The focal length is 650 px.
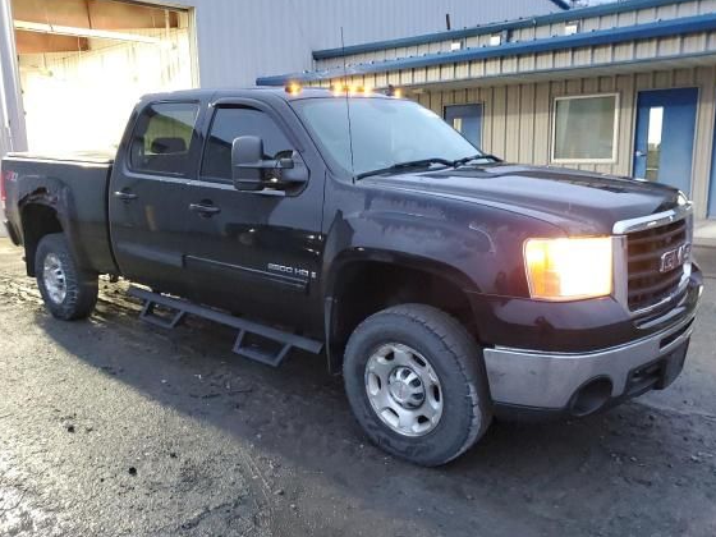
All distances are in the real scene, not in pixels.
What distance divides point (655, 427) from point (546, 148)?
31.9 feet

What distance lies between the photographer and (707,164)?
11434 millimetres

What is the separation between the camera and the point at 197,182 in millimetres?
4543

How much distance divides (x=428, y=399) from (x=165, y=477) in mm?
1440

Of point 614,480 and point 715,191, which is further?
point 715,191

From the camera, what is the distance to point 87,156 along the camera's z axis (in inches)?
227

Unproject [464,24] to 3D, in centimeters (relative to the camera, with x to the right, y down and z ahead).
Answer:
(386, -882, 2381)

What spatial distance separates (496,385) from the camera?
3.15 meters

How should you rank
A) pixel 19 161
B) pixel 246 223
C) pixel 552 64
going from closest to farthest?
pixel 246 223 → pixel 19 161 → pixel 552 64

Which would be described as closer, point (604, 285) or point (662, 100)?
point (604, 285)

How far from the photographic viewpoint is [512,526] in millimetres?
2982

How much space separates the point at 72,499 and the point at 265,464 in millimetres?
972

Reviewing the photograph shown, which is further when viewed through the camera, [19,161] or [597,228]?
[19,161]

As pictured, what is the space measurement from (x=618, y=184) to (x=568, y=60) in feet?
26.2

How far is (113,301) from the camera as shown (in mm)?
7005

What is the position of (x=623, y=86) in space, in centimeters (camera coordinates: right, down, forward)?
(479, -329, 1194)

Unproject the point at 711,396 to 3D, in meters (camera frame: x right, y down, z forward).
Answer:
(2.35, 0.86, 4.40)

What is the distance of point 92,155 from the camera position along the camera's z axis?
5.85 metres

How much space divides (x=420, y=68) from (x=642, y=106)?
13.6ft

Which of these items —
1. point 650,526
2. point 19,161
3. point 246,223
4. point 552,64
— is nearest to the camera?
point 650,526

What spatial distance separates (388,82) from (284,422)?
10.5 meters

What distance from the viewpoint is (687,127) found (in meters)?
11.5

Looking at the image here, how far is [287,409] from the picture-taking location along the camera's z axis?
4247mm
